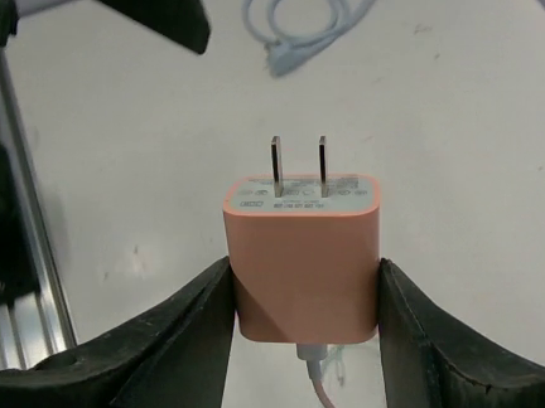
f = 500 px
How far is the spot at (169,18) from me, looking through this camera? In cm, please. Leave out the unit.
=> 22.4
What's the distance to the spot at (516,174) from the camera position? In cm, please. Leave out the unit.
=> 56.0
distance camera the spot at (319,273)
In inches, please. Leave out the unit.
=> 5.2
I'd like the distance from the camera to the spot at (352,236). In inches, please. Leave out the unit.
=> 5.0
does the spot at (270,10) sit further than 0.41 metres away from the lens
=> yes
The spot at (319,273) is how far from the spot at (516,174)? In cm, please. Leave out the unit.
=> 51.3
